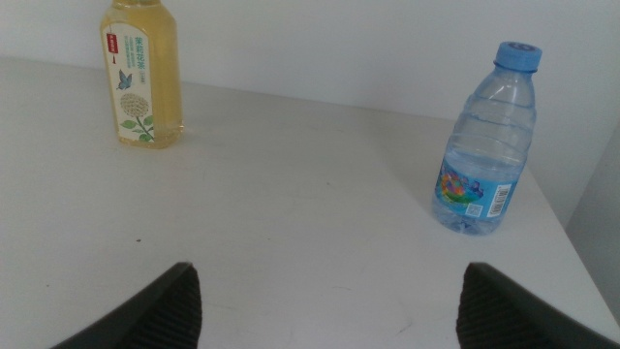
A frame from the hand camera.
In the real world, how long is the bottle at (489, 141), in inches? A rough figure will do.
7 in.
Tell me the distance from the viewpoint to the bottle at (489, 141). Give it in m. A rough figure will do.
0.36 m.
